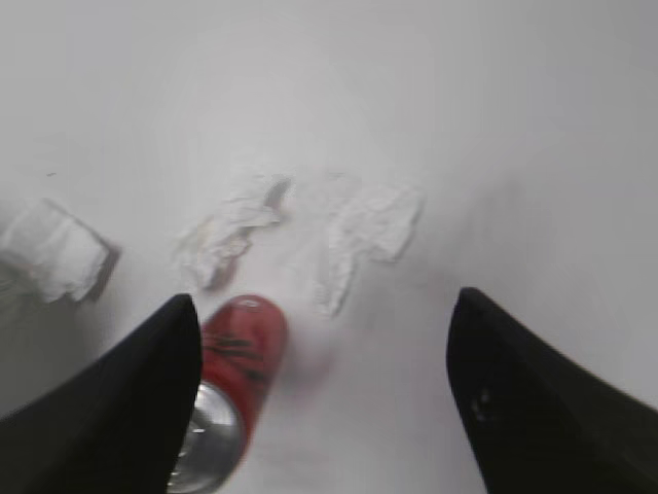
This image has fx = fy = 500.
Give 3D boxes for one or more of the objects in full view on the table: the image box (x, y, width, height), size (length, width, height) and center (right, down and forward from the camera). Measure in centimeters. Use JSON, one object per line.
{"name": "crumpled white tissue", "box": [315, 185, 109, 130], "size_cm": [9.8, 4.5, 3.4], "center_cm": [1.9, -0.1, 32.1]}
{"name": "crumpled white tissue", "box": [174, 175, 114, 114], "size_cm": [9.5, 3.6, 2.1], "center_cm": [-6.5, -1.2, 32.9]}

